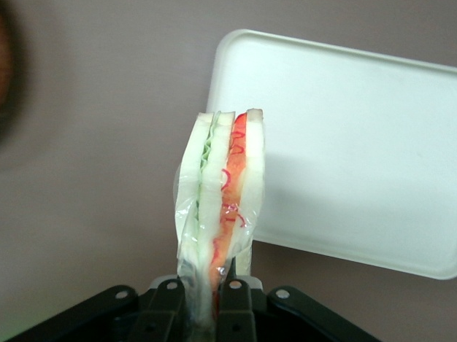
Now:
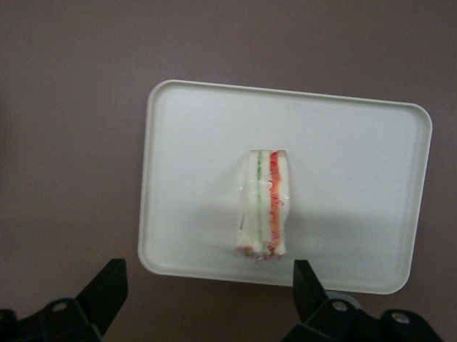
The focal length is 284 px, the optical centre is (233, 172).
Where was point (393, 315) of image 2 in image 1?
on the gripper
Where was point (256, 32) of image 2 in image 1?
out of view
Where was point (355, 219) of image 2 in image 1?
[419, 199]
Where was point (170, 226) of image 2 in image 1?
hidden
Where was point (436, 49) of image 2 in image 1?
out of view
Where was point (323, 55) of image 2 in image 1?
[415, 14]
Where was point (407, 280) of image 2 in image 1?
out of view
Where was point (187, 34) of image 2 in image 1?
out of view
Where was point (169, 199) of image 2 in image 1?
hidden
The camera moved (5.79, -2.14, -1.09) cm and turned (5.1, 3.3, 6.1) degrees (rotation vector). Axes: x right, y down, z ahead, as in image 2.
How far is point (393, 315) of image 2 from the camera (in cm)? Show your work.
Same point in image 1: it moves with the camera, so can't triangulate
Depth by eye ≈ 9.6 cm
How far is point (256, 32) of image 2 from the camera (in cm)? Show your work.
Same point in image 1: out of view, so can't triangulate
Depth by eye ≈ 36.7 cm
